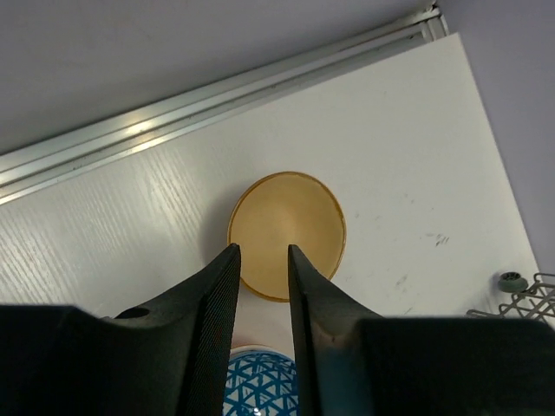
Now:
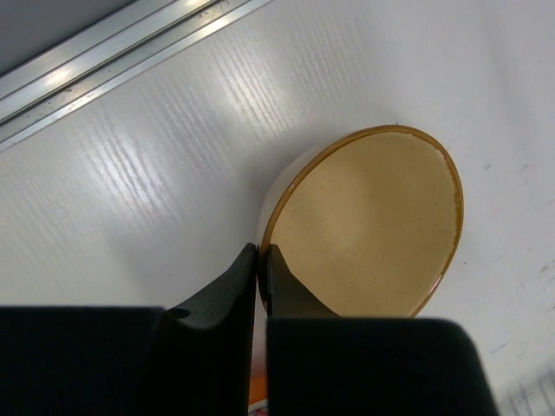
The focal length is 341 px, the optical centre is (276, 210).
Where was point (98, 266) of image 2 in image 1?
[108, 268]
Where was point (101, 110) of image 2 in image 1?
[129, 163]
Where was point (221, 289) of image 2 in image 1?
on the gripper
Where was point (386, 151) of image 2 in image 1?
[299, 193]
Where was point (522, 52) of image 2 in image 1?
[366, 154]
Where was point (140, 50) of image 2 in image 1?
[154, 133]
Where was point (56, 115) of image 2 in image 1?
[98, 164]
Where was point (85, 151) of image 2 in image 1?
[114, 187]
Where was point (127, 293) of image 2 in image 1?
[125, 289]
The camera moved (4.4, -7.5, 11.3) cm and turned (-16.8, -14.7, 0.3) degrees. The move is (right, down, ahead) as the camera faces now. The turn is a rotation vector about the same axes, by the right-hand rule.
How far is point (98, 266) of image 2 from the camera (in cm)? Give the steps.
In image 1: (108, 268)
Lens distortion: small
With the camera's turn undone = (108, 268) rotated by (16.8, 14.7, -0.3) degrees = (208, 167)
Parallax in x = 208 - 98 = 110 px
Pixels from centre = 208 - 276 = -68 px
Depth = (focal length * move right - pixels from centre * move ahead) / parallax = (341 * 4.4 - (-68) * 11.3) / 110 = (1500.4 - (-768.4)) / 110 = 2268.8 / 110 = 20.6 cm
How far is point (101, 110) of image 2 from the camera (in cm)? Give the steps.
In image 1: (129, 163)
Lens distortion: small
With the camera's turn undone = (129, 163) rotated by (16.8, 14.7, -0.3) degrees = (216, 62)
Parallax in x = 216 - 101 = 115 px
Pixels from centre = 216 - 276 = -60 px
Depth = (focal length * move right - pixels from centre * move ahead) / parallax = (341 * 4.4 - (-60) * 11.3) / 115 = (1500.4 - (-678)) / 115 = 2178.4 / 115 = 18.9 cm
